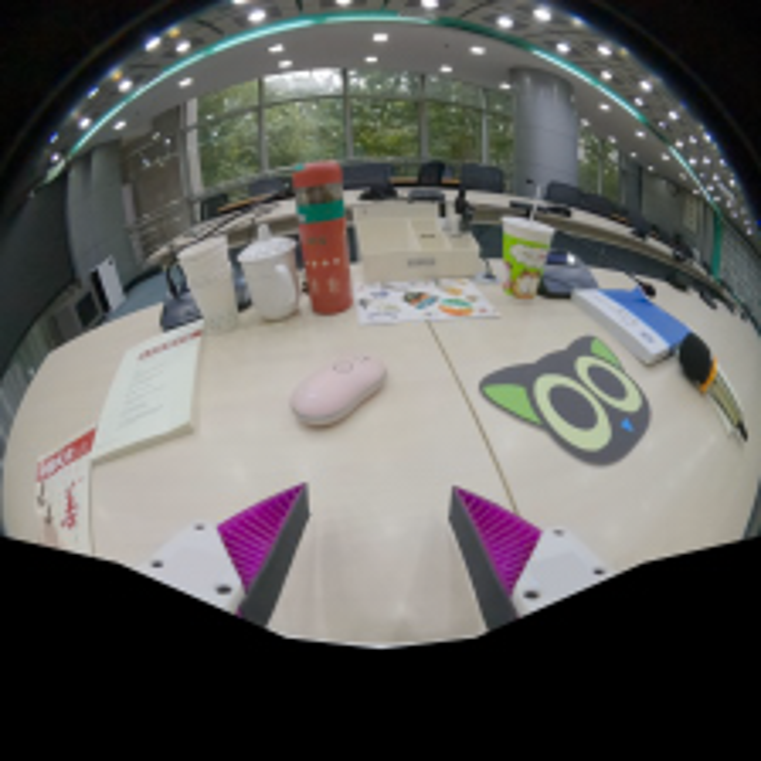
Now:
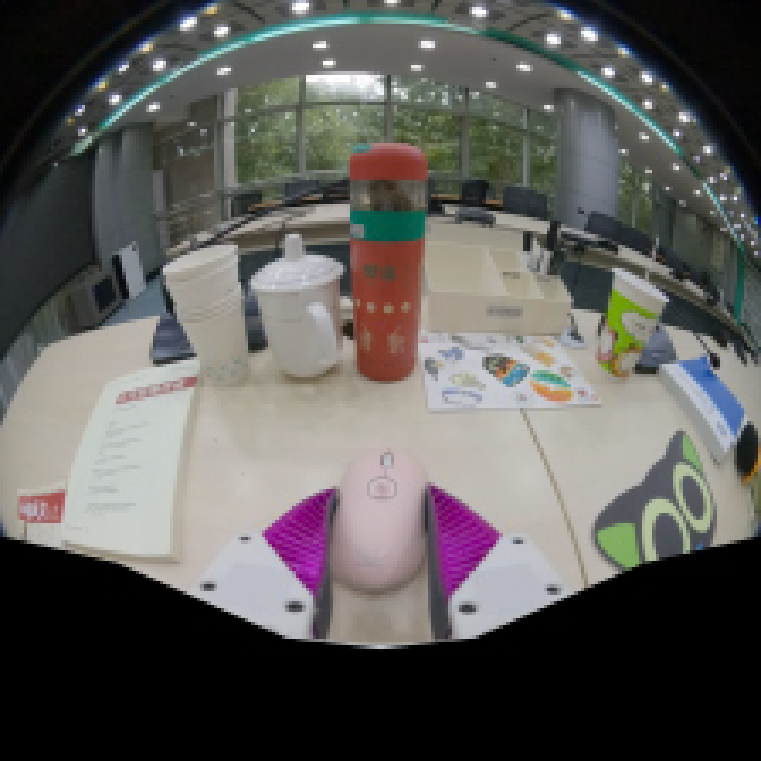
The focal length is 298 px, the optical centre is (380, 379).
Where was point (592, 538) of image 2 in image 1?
[480, 390]
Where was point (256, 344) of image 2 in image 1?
[242, 304]
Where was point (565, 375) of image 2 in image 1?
[470, 300]
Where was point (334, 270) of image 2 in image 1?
[290, 244]
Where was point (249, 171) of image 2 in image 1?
[213, 174]
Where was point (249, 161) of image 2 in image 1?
[213, 164]
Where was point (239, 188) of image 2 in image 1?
[206, 192]
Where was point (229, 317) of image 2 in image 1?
[224, 282]
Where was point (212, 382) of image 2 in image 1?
[213, 331]
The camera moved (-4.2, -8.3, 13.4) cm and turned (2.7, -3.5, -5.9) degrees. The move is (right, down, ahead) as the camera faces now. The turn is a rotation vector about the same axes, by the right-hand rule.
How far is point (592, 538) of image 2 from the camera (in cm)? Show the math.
Same point in image 1: (480, 390)
Lens distortion: too large to triangulate
Depth ≈ 15.4 cm
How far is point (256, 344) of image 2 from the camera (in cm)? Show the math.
Same point in image 1: (242, 304)
Lens distortion: too large to triangulate
Depth ≈ 34.3 cm
